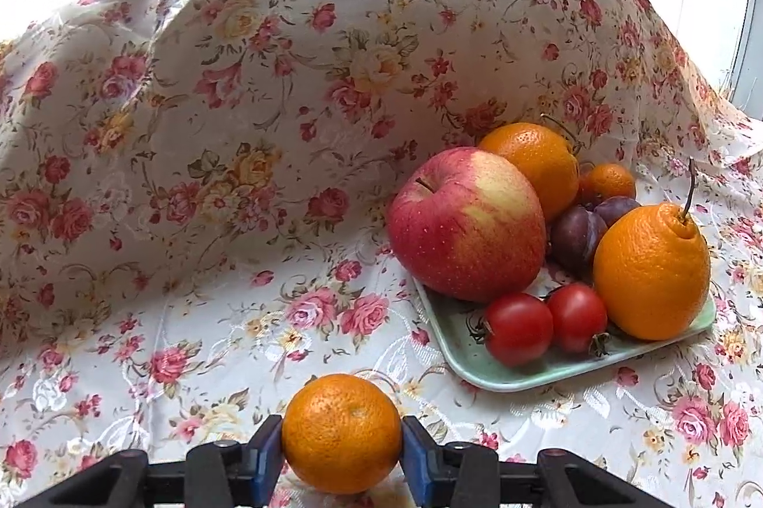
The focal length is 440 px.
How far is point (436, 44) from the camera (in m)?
0.211
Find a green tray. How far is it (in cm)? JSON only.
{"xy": [467, 358], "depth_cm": 20.0}
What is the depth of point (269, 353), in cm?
21.5
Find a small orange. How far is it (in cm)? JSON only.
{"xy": [340, 429], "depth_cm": 11.8}
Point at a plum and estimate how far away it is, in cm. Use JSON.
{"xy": [577, 232], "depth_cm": 21.7}
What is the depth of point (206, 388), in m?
0.205
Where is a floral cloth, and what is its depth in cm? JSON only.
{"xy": [123, 232], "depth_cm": 23.5}
